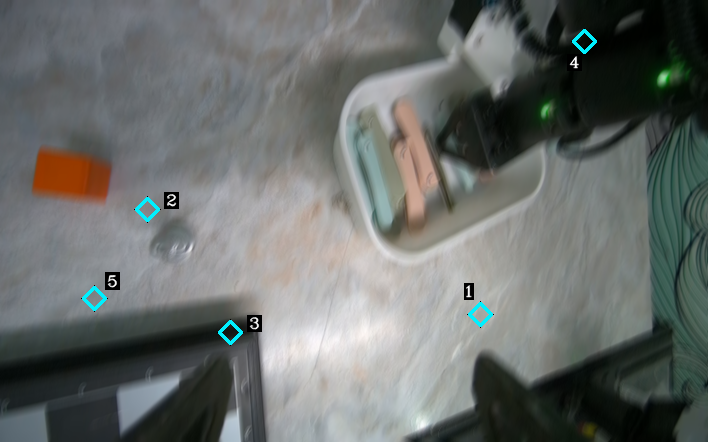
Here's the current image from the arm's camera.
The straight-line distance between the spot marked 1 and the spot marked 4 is 29.4 centimeters.
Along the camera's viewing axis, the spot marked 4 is 17.6 centimeters out.
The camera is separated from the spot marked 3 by 21.7 centimeters.
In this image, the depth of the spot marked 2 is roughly 21.8 centimeters.
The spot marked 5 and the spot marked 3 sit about 11.4 centimeters from each other.
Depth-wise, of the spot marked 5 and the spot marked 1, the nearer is the spot marked 5.
